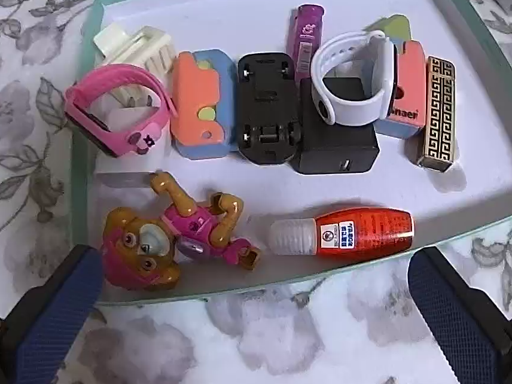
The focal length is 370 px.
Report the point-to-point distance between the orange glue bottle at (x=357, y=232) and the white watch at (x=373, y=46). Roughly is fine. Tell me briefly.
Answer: Roughly 11 cm in a straight line.
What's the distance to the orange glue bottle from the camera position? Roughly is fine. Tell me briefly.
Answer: Close to 18 cm.
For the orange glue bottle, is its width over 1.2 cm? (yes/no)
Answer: yes
